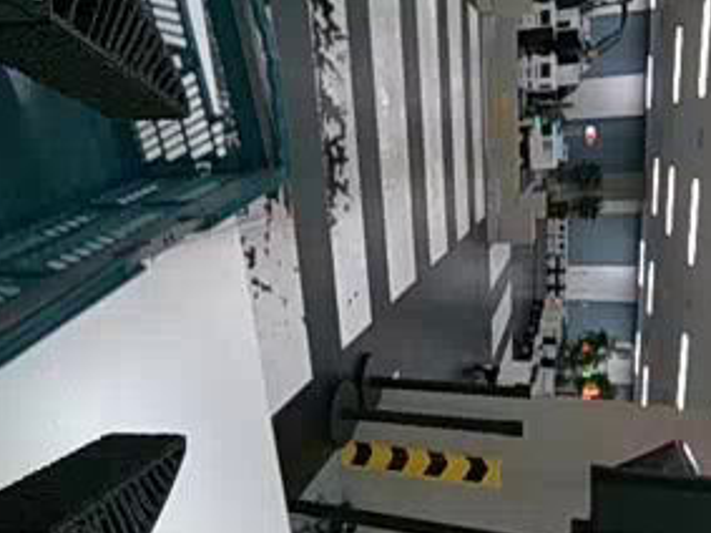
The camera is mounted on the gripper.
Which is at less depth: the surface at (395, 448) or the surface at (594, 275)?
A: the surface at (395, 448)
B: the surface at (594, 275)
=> A
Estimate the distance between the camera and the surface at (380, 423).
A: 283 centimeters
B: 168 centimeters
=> A
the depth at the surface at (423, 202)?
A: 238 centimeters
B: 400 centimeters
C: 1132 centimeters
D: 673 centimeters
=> B
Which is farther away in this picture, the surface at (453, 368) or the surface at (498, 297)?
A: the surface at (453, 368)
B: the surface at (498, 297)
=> B
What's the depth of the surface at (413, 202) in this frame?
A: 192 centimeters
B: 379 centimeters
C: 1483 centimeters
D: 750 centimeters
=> B
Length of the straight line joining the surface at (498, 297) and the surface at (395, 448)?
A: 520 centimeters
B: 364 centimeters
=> A
